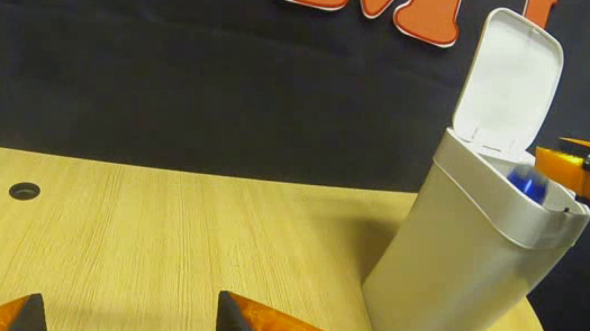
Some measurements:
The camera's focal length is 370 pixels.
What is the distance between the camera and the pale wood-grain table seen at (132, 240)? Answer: It's roughly 19.8 inches from the lens.
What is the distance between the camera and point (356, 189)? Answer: It's roughly 34.8 inches from the lens.
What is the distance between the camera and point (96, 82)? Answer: It's roughly 21.3 inches from the lens.
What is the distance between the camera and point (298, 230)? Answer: It's roughly 26.6 inches from the lens.
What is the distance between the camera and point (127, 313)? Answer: It's roughly 15.1 inches from the lens.
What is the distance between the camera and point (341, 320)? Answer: It's roughly 19.9 inches from the lens.
